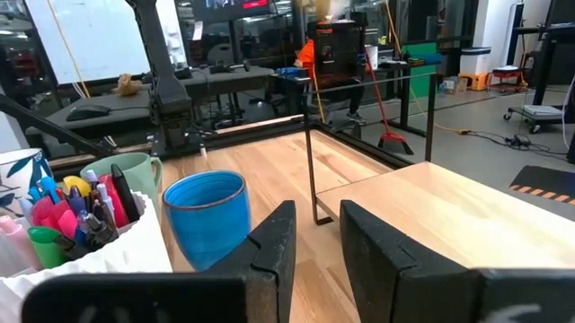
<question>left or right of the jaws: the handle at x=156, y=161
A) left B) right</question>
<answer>A</answer>
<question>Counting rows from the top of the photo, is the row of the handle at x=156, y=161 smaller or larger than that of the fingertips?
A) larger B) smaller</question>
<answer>B</answer>
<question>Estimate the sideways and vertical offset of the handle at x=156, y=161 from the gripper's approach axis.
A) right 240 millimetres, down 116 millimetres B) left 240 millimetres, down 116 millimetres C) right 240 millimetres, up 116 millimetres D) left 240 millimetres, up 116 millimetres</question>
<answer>B</answer>
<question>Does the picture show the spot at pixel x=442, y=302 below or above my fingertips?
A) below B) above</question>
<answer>A</answer>
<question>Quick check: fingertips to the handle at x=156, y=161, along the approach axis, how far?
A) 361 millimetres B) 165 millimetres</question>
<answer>A</answer>
